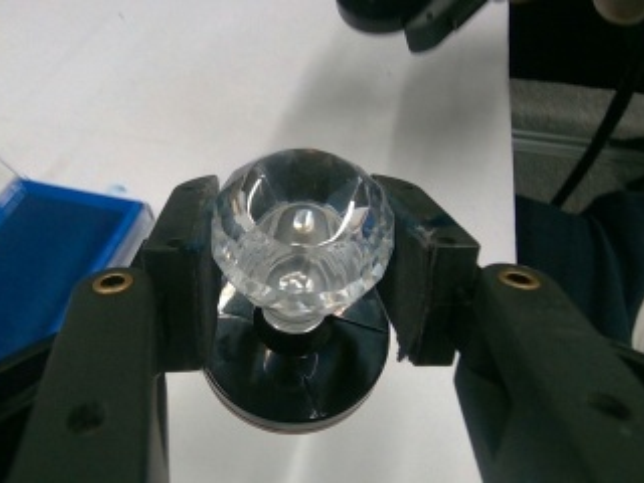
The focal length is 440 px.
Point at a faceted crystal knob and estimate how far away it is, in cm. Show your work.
Position in the image: (302, 216)
Opposite edges: (240, 292), (361, 171)
Apparent size = √((361 - 240)² + (292 - 171)²) = 171 px
Actual size ≈ 3.6 cm
Depth = focal length × actual size / apparent size = 440 × 3.6 / 171 = 9.3 cm
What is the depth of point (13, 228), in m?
0.233
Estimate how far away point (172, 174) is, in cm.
27.2
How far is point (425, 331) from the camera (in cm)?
8.3
